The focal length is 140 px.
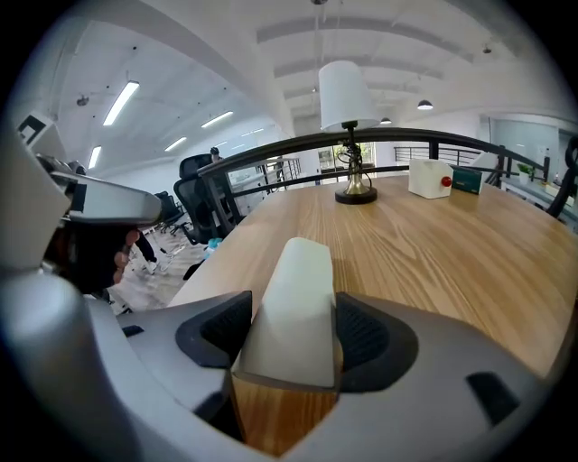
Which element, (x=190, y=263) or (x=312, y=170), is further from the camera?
(x=312, y=170)

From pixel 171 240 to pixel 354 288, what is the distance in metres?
4.050

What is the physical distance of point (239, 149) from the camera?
451.6cm

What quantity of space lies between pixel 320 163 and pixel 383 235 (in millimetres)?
6477

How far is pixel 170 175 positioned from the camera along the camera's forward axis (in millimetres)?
4298

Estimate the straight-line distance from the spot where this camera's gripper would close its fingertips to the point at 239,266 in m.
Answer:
0.140

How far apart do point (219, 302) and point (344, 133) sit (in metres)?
0.811

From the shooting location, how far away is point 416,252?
0.157 meters

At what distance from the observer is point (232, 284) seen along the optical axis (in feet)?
0.599

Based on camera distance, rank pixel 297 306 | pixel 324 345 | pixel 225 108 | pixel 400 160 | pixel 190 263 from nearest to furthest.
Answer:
pixel 324 345
pixel 297 306
pixel 190 263
pixel 225 108
pixel 400 160

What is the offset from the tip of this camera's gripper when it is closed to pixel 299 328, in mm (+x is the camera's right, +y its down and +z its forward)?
(12, 13, -29)

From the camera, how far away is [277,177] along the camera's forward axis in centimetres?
321.7

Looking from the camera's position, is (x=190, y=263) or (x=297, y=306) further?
(x=190, y=263)

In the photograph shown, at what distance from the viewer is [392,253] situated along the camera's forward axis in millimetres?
171

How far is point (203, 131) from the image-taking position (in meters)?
3.854

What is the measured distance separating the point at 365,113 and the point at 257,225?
1.284ft

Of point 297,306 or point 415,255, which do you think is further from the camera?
point 415,255

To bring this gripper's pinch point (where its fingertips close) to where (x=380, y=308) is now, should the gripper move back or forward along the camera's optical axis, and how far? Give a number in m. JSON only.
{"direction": "back", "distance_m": 0.048}

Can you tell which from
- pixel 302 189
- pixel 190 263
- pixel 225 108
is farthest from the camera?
pixel 225 108

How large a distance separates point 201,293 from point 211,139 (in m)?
5.924

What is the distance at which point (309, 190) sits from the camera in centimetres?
58.7

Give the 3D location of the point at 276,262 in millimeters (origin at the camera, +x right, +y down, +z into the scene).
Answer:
(-24, 54, 212)

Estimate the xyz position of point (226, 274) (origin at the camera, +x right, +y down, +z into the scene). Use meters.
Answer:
(-0.108, 0.076, 0.205)

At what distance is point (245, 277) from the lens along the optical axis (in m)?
0.192

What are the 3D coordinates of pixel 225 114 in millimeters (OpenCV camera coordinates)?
(-2236, -3854, 3528)

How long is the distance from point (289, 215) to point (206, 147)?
593.0 cm

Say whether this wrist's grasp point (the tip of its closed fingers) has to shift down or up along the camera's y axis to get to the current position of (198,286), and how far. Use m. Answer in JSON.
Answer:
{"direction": "down", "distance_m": 0.043}
